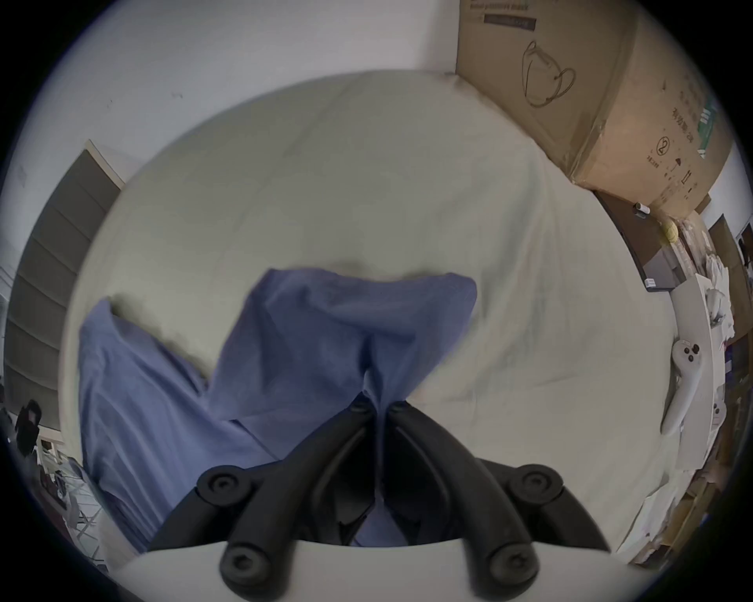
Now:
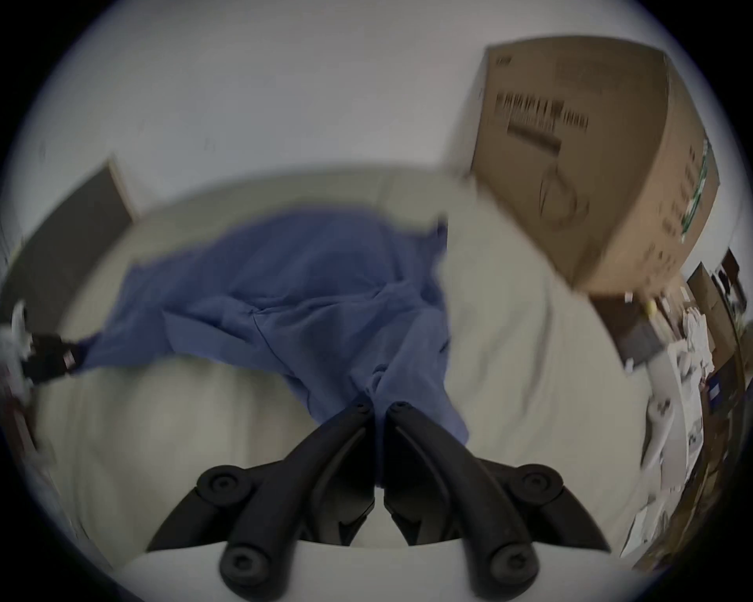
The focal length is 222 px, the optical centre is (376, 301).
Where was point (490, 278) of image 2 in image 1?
[448, 142]
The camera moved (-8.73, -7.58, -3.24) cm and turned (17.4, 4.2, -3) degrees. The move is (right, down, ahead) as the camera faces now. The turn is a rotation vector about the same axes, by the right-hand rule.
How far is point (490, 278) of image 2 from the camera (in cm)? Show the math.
Same point in image 1: (448, 142)
Lens distortion: too large to triangulate
Depth ≈ 28.4 cm
